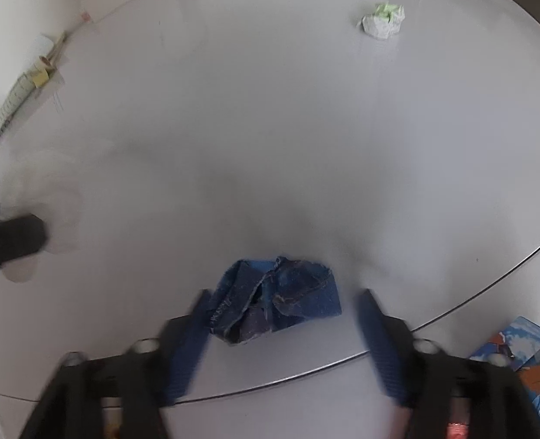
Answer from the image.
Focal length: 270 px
The camera sees the surface at (414, 193) at a depth of 13.1 cm.
The estimated depth of the surface at (356, 52) from the camera is 17.5 cm.
The surface at (359, 103) appears at a camera distance of 15.7 cm.
The surface at (356, 52) lies at a distance from the surface at (130, 256) of about 22.3 cm.
In camera coordinates, the surface at (182, 138) has a depth of 17.5 cm.
The distance from the camera to the surface at (86, 212) minus the distance to the surface at (330, 144) comes out to 2.5 cm.
The surface at (130, 256) is at a depth of 15.3 cm.
